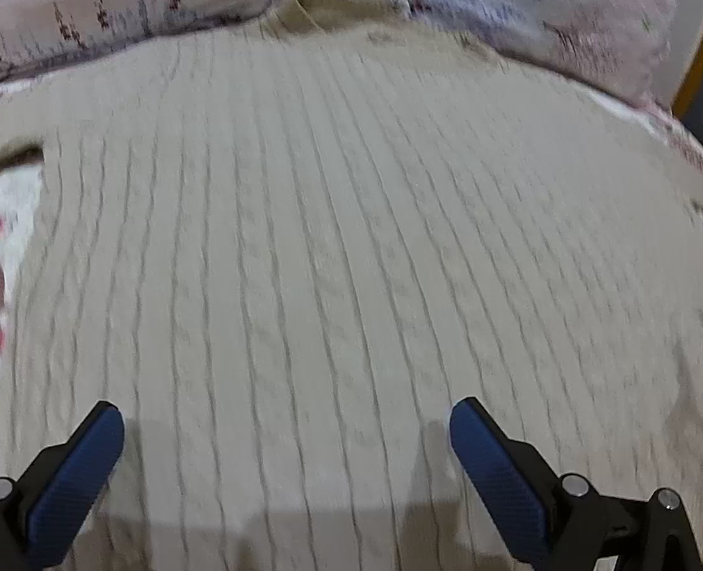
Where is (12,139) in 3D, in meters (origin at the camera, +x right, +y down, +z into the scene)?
(-0.216, -0.101, 0.174)

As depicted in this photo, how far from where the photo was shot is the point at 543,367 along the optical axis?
0.479ft

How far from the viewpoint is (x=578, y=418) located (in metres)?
0.13

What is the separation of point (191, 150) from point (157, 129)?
3.5 cm

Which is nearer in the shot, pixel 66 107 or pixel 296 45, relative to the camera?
pixel 66 107

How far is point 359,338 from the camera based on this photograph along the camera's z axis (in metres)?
0.14

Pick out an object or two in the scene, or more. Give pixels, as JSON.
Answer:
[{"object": "beige cable-knit sweater", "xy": [303, 235]}]

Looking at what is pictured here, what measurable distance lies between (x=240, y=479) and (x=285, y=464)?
1.5cm

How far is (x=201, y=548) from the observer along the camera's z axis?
0.09m

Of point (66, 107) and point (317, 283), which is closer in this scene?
point (317, 283)

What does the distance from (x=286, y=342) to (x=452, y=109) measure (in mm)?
216

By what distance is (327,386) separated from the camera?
12.9 centimetres

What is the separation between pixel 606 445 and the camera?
12.8 cm

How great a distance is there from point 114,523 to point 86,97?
0.28 metres

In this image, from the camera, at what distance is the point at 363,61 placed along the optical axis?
0.934ft

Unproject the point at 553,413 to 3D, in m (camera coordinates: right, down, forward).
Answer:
(0.081, 0.048, 0.135)

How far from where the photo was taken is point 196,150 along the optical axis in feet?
0.62

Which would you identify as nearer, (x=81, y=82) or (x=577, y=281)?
(x=577, y=281)
